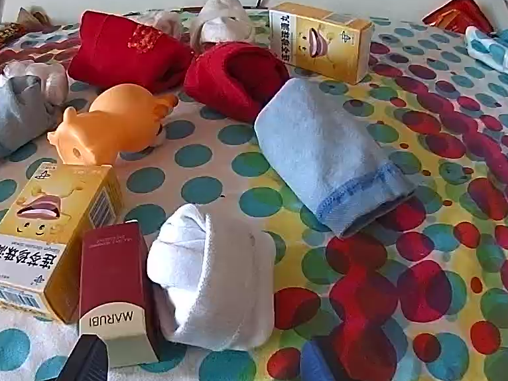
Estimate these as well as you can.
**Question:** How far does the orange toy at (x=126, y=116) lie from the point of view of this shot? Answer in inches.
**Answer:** 9.4

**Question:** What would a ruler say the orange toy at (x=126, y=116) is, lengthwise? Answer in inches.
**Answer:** 3.3

